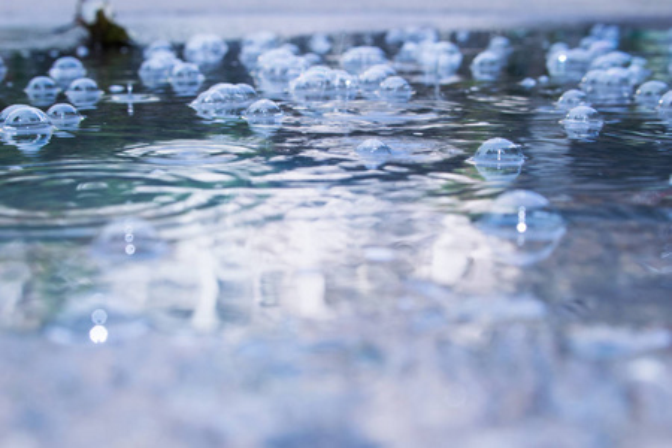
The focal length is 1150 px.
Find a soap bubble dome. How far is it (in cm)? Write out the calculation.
Pixel: (521, 227)
Endpoints: (478, 221), (563, 233)
Apparent size = sqrt((563 - 478)**2 + (233 - 221)**2) = 86 px
Actual size ~ 2.2 cm
Distance from the camera = focal length * actual size / apparent size = 1150 * 2.2 / 86 = 29.4 cm
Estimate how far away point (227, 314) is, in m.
0.245
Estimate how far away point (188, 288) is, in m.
0.257
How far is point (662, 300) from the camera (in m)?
0.252
